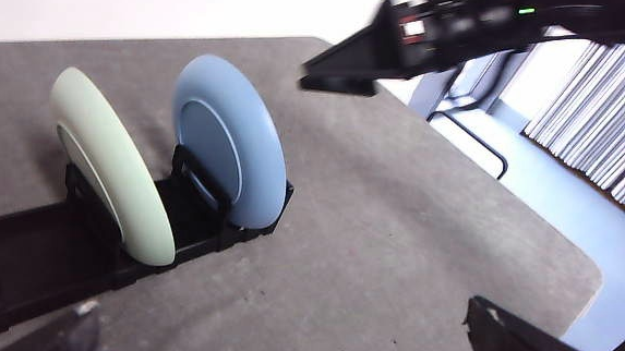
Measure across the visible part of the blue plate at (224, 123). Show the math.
Real span ≈ 17.7 cm
Edge pixels: (185, 67), (279, 210)
Span in pixels = √((279 − 185)² + (210 − 67)²) = 171 px
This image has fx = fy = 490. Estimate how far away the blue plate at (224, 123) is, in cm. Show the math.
Distance = focal length × real span ÷ span in pixels = 490 × 17.7 ÷ 171 = 50.7 cm
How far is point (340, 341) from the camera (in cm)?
55.1
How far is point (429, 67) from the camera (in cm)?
40.3
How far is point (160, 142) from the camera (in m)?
0.694
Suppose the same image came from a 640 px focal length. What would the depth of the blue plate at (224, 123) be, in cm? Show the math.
Distance = focal length × real span ÷ span in pixels = 640 × 17.7 ÷ 171 = 66.2 cm
